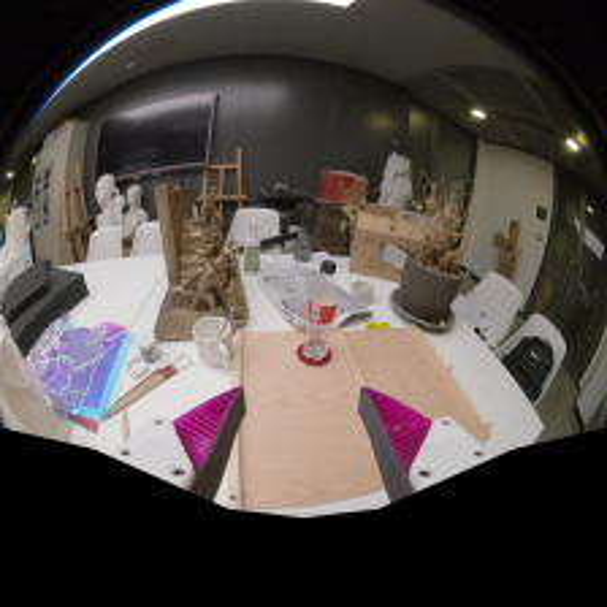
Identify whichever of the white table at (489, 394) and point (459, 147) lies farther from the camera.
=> point (459, 147)
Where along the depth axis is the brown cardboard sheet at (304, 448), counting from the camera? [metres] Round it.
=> 0.37 m
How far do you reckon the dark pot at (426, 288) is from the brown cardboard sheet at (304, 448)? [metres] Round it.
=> 0.58 m
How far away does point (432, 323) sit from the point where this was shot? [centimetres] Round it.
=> 73 cm
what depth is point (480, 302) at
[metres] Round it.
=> 1.30 m
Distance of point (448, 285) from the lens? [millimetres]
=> 641 mm
